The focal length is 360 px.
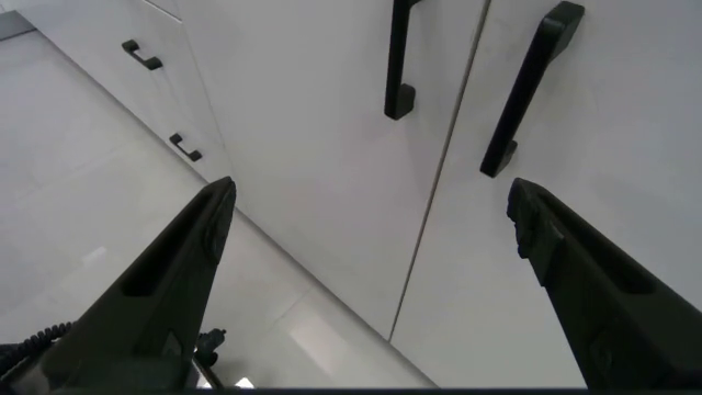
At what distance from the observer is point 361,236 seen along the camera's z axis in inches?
17.45

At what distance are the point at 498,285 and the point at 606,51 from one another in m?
0.209

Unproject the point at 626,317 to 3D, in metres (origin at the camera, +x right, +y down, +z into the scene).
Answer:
(0.054, 0.023, 0.069)

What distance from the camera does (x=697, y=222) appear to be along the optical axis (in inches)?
6.92

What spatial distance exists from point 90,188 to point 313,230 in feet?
2.521

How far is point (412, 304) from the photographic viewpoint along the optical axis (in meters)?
0.455

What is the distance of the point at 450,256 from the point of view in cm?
34.0

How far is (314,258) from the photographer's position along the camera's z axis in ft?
2.035

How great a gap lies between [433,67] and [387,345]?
22.97 inches

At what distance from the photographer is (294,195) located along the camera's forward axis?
519 mm

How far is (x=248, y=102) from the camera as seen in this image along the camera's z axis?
1.470 ft

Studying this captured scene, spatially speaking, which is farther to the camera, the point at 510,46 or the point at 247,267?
the point at 247,267

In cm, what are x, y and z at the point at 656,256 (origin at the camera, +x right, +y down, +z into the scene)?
(17.4, 3.1, 20.0)

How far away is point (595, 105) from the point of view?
178 millimetres

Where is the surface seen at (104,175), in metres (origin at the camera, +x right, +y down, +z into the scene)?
(-0.673, -0.071, 0.985)

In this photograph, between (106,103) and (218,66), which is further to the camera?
(106,103)

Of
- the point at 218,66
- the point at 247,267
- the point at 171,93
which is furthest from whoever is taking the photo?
the point at 247,267

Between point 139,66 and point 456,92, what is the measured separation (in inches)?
27.30

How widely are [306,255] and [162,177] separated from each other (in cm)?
56.5

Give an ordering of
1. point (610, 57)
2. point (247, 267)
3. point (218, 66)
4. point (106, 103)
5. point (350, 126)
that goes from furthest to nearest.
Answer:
point (106, 103) → point (247, 267) → point (218, 66) → point (350, 126) → point (610, 57)

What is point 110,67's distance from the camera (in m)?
0.874

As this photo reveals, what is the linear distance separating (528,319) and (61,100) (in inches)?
57.01

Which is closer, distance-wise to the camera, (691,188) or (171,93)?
(691,188)
